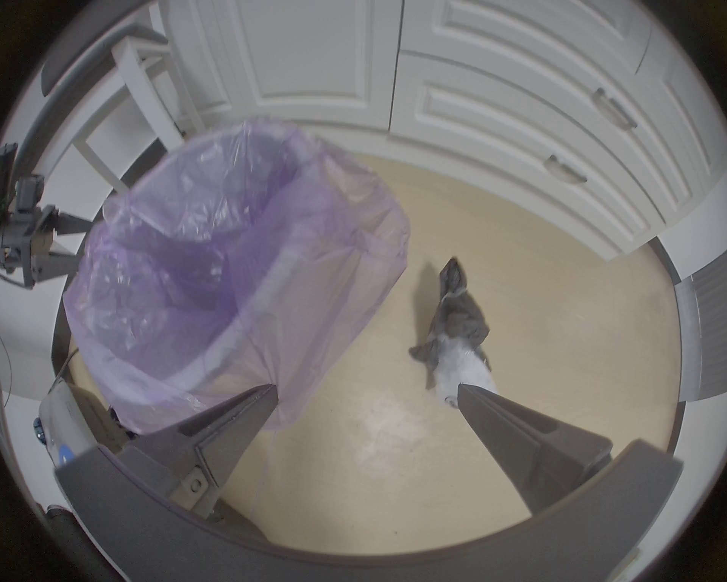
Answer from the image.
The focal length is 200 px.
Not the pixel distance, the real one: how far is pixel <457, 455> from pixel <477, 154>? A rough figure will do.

About 582 mm

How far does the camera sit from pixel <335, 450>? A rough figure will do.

About 245 mm

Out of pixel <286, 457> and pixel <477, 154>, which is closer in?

Pixel <286, 457>

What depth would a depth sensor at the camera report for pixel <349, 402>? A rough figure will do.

About 272 mm

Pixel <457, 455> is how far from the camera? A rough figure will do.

About 241 mm

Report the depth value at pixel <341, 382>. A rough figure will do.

About 284 mm

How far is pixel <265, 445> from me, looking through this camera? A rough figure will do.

About 241 mm

